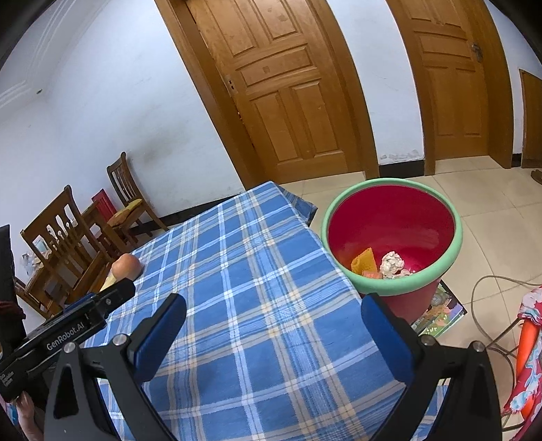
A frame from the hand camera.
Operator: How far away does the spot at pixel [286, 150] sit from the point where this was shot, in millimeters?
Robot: About 1593 millimeters.
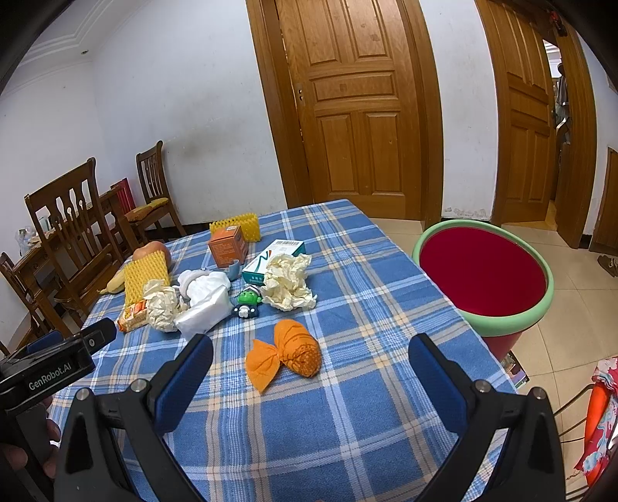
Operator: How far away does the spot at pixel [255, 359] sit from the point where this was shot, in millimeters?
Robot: About 192 millimeters.
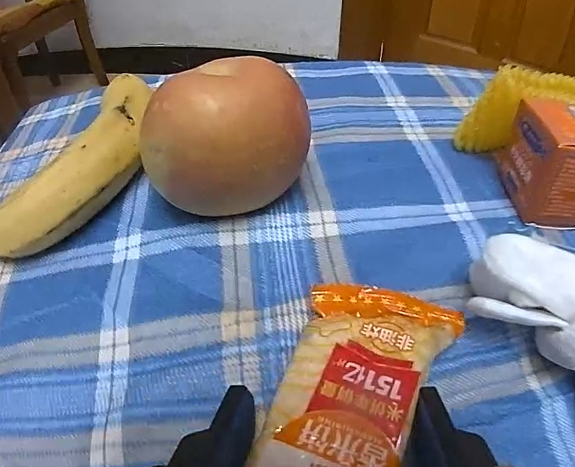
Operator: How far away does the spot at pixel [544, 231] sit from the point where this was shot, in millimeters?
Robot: About 179 millimeters.
